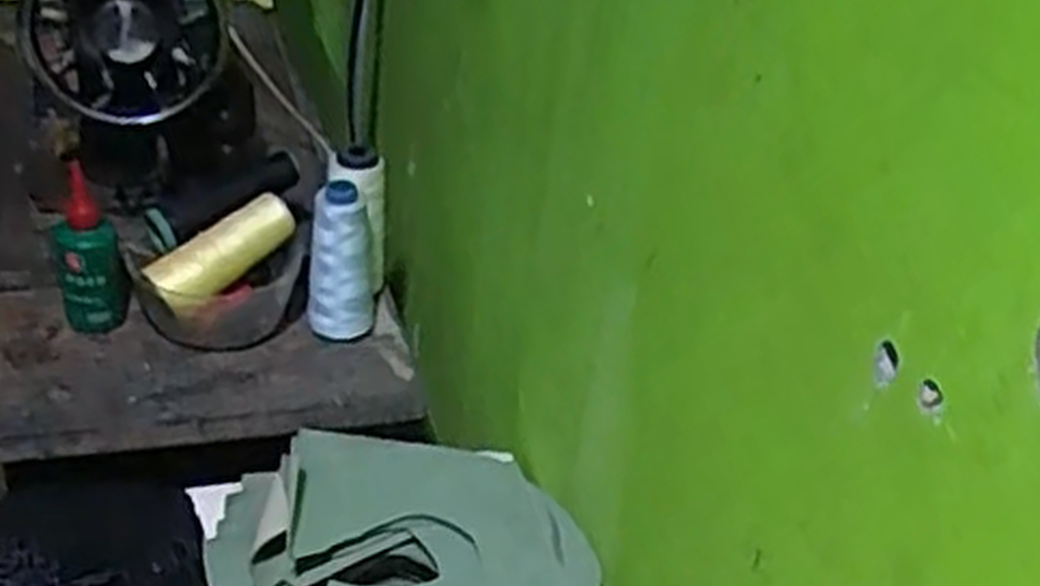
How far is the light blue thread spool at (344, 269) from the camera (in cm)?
85.8
